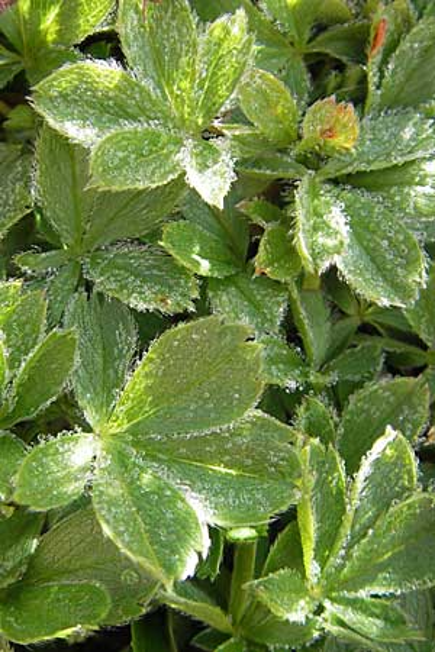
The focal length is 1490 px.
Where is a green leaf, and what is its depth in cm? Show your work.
Position in the image: (229, 468)
Edge pixels: (123, 438), (299, 480)
Apparent size = √((299 - 123)² + (480 - 438)²) = 181 px
True size ≈ 2.0 cm
Depth = focal length · true size / apparent size = 1490 · 2.0 / 181 = 16.5 cm
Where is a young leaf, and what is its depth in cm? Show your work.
Position in the image: (192, 380)
Edge pixels: (109, 423), (257, 347)
Apparent size = √((257 - 109)² + (423 - 347)²) = 166 px
True size ≈ 1.8 cm
Depth = focal length · true size / apparent size = 1490 · 1.8 / 166 = 16.2 cm
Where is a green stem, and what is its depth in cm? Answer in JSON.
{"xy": [241, 578], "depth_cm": 17.1}
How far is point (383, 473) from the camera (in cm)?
16.8
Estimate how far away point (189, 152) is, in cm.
17.1
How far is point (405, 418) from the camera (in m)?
0.177
